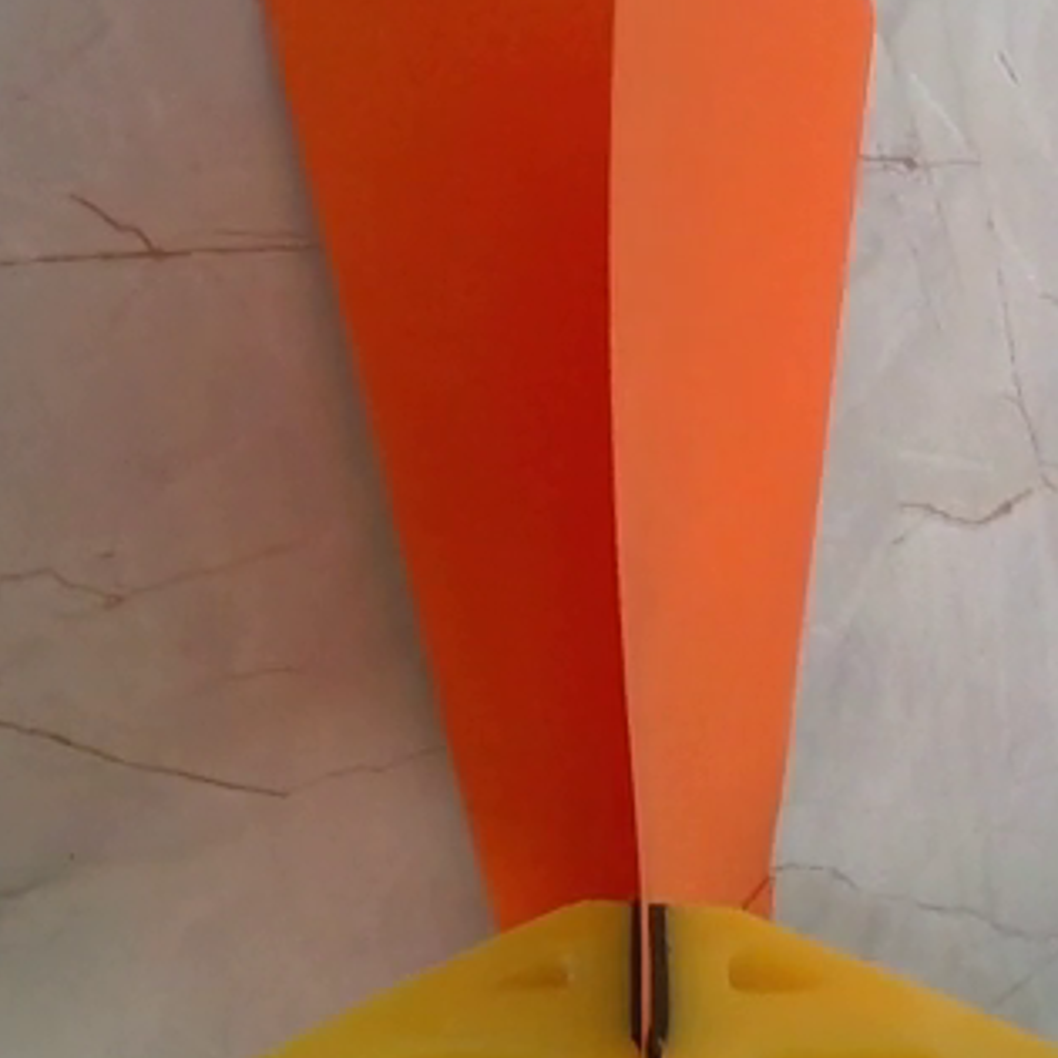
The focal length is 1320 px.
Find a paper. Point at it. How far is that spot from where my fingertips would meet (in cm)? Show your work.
Where the fingertips would meet: at (653, 980), depth ≈ 9.3 cm
Paper: at (576, 139), depth ≈ 11.6 cm
Forward = object depth − fingertip depth = 11.6 − 9.3 = 2.3 cm
Right of the fingertips ≈ -0.7 cm
Down from the fingertips ≈ -6.5 cm
Straight-line distance = √(forward² + right² + down²) = √(2.3² + (-0.7)² + (-6.5)²) = 6.9 cm
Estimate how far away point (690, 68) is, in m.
0.110
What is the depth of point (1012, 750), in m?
0.202
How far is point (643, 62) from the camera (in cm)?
10.6
